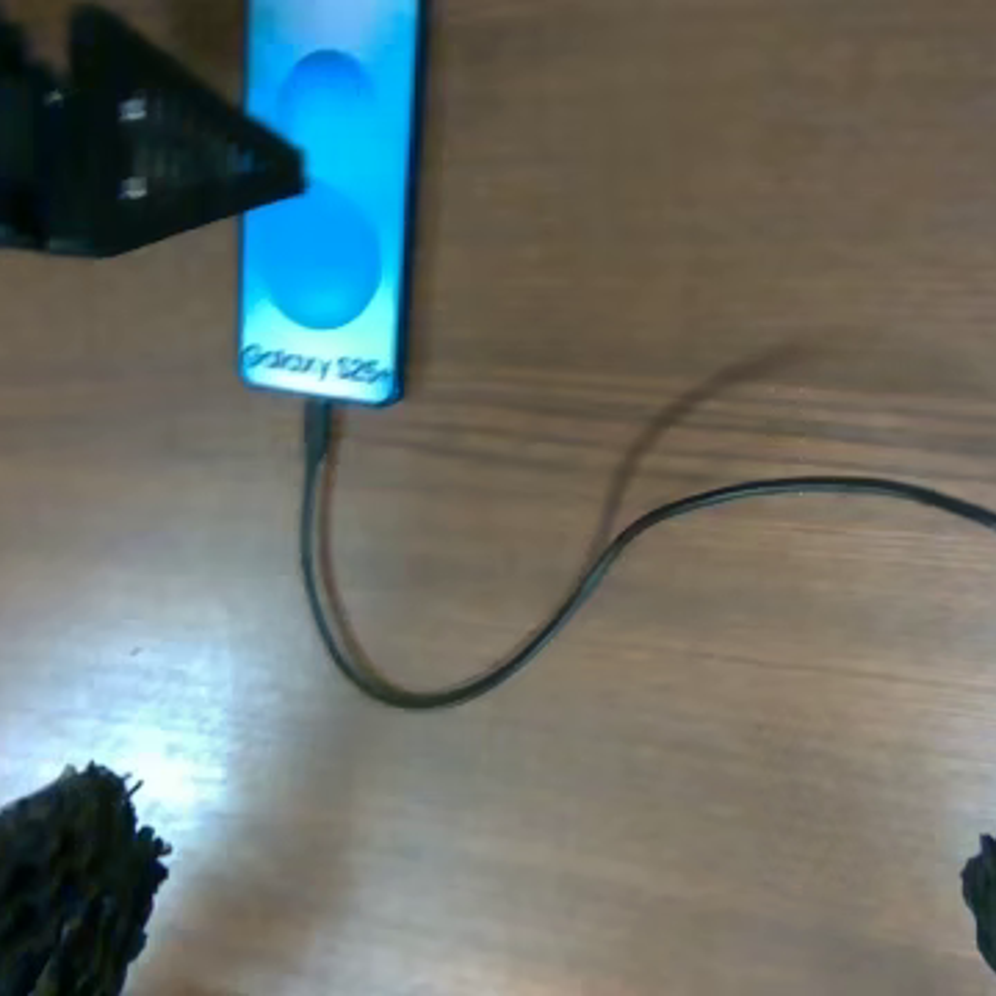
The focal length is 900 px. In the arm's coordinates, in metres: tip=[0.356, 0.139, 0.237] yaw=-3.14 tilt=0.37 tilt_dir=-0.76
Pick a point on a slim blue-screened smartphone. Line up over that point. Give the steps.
Slim blue-screened smartphone: at (333, 95)
Spot straight below the gripper: (761, 481)
Offset right in the image ≈ -0.165 m
Offset up in the image ≈ 0.141 m
Image right, in the arm's axes = (cos(yaw), sin(yaw)) = (cos(-3.14), sin(-3.14)) = (-1.000, -0.002)
Image up, in the arm's axes = (-sin(yaw), cos(yaw)) = (0.002, -1.000)
Move = offset right * image right + offset up * image up = -0.165 * (-1.000, -0.002) + 0.141 * (0.002, -1.000) = (0.165, -0.141) m
Goal = tip + move = (0.356, 0.139) + (0.165, -0.141) = (0.521, -0.002) m
Distance to move = sqrt(0.165^2 + (-0.141)^2) = 0.217 m
Lined up to begin with (within 0.02 m)? 0.217 >= 0.02, so no
